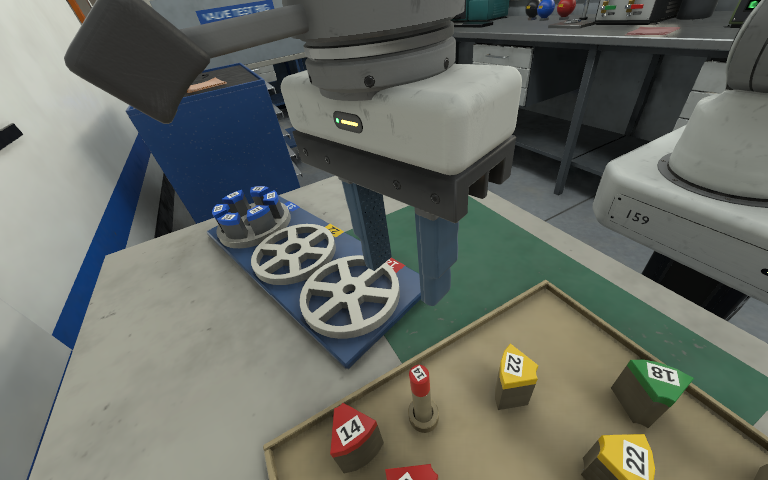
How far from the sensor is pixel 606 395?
253mm

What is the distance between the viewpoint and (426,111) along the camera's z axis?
10.3 centimetres

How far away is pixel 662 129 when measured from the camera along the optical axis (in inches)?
75.08

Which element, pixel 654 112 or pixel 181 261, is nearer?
pixel 181 261

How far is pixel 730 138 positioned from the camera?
36.8 cm

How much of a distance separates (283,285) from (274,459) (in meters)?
0.192

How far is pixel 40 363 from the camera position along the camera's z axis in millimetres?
505

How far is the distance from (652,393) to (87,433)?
475 mm

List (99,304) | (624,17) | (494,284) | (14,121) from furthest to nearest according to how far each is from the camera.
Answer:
1. (624,17)
2. (14,121)
3. (99,304)
4. (494,284)

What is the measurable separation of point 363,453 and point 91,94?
1.847 meters

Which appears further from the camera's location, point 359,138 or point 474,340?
point 474,340

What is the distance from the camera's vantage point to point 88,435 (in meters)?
0.287

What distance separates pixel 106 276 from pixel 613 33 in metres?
2.037

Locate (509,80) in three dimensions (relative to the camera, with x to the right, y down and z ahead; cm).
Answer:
(4.6, -5.8, 11.2)

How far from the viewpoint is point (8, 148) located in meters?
0.717

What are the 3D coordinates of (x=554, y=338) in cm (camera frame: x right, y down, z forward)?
(16.4, 9.5, 29.7)

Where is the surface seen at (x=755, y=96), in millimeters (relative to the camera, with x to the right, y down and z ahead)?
(428, -165, 354)

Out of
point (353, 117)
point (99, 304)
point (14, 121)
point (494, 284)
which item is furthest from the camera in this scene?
point (14, 121)

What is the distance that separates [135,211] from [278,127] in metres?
0.679

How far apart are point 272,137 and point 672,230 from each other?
126.2cm

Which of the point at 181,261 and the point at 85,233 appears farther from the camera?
the point at 85,233

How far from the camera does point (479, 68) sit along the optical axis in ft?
0.391

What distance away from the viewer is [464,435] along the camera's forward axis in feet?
0.798
